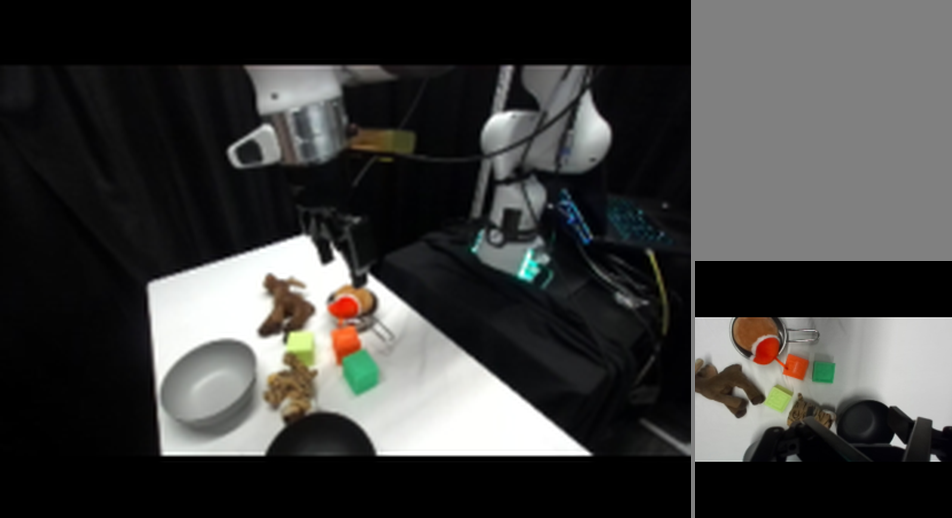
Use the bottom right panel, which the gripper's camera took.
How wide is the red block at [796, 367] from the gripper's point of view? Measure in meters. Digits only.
0.052
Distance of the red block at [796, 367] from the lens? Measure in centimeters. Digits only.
35.9
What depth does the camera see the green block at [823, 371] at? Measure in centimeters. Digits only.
38.2
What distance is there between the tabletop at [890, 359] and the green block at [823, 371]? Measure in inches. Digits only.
8.5
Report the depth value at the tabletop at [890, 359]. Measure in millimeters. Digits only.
430
